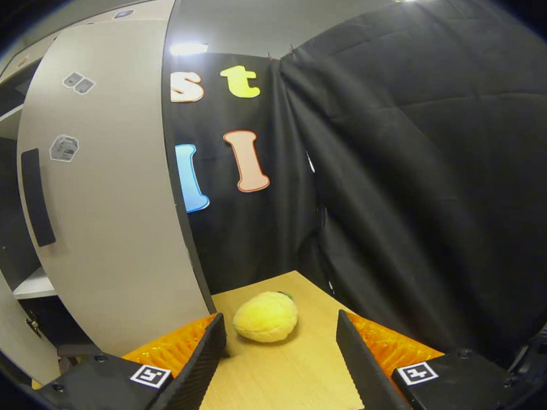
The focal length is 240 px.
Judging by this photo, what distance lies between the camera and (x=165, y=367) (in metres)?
0.068

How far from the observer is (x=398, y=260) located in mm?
711

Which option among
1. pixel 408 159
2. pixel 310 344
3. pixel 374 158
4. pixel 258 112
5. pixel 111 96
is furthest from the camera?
pixel 258 112

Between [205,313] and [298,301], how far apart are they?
1.358 ft

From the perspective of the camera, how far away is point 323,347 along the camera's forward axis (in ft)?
1.606

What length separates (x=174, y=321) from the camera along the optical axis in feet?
1.254

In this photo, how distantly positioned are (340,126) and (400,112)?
27.8cm

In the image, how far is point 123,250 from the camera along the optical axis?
31.7 cm

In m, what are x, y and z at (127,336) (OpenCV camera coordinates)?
(-0.316, 0.307, 0.333)

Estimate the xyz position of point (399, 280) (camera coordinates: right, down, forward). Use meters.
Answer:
(0.460, 0.305, 0.703)

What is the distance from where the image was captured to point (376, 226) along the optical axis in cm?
79.4

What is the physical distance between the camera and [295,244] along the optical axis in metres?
1.062

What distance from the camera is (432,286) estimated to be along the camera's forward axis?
60.2 centimetres

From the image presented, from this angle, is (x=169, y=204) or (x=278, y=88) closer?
(x=169, y=204)

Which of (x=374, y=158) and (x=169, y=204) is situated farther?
(x=374, y=158)

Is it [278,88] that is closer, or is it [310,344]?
[310,344]

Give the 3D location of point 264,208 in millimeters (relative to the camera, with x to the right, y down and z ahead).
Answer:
(-39, 16, 1004)

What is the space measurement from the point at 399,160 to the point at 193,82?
963mm

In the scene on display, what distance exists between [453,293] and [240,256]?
843 mm

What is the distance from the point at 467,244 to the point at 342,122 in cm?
70.2

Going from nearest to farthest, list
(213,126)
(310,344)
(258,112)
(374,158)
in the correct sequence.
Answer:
(310,344)
(374,158)
(213,126)
(258,112)

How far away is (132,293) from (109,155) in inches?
10.86

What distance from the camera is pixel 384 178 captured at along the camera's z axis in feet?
2.487
